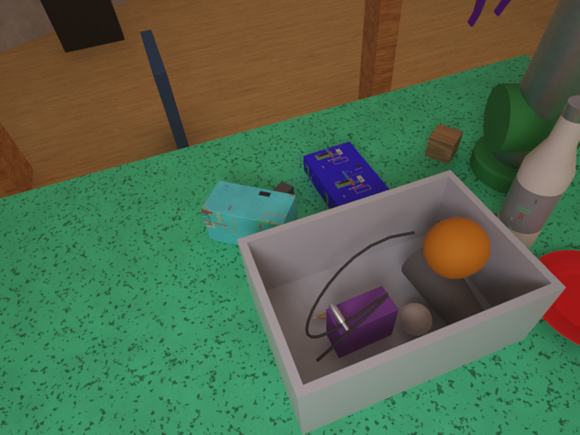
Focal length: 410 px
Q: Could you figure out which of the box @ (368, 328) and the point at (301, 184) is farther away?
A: The point at (301, 184)
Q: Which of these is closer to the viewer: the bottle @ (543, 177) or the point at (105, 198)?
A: The bottle @ (543, 177)
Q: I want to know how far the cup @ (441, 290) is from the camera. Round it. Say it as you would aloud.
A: Fifty-one centimetres
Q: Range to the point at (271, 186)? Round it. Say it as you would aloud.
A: Seventy-three centimetres
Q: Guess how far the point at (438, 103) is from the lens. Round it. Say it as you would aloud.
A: Eighty-seven centimetres
